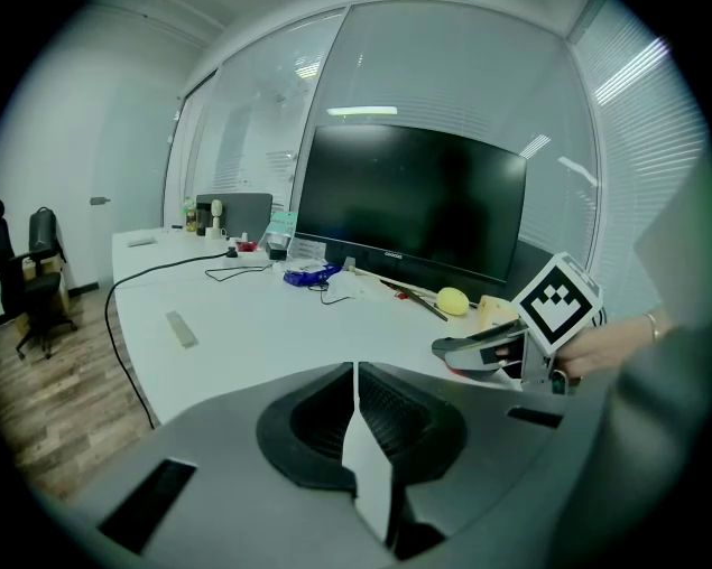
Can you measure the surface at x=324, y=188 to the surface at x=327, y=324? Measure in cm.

37.1

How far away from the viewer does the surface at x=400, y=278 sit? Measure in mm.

537

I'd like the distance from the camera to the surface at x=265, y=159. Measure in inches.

26.0

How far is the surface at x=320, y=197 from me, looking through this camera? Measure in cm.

43.8

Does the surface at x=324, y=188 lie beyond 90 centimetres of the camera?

no

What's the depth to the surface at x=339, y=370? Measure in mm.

94

